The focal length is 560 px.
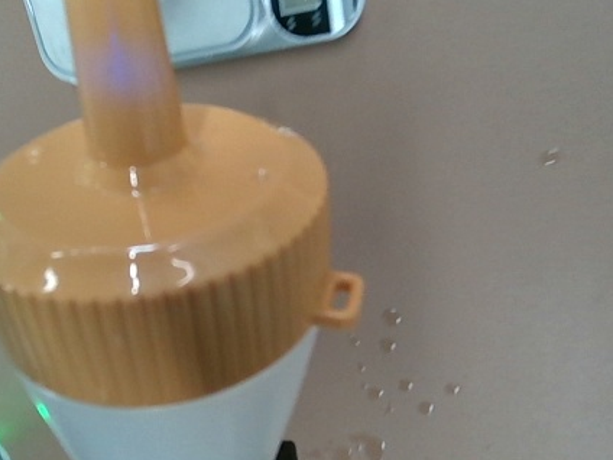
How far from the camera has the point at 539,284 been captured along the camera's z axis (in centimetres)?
36.7

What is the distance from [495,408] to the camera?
0.406 m

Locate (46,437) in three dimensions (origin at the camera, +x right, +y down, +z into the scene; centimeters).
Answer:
(-26.8, 21.4, 54.0)

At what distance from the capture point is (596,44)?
0.315 m

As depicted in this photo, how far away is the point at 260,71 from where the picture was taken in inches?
14.07

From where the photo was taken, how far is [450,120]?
34.4 centimetres

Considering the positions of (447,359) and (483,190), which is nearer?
(483,190)

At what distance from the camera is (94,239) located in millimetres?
67

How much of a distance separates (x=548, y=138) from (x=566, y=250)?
7.1cm

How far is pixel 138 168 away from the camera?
7.7 centimetres

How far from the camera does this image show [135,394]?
7.1cm

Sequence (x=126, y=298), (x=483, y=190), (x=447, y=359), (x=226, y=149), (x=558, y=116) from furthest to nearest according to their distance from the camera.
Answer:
1. (x=447, y=359)
2. (x=483, y=190)
3. (x=558, y=116)
4. (x=226, y=149)
5. (x=126, y=298)

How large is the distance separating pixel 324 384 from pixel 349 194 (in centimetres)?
15.5

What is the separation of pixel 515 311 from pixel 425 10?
0.195 metres

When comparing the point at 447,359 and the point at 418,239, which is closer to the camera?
the point at 418,239

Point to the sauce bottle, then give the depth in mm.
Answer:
(152, 282), 65 mm

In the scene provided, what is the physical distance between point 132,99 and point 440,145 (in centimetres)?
29.9

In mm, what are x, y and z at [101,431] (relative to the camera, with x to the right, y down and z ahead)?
(-30, 29, 77)
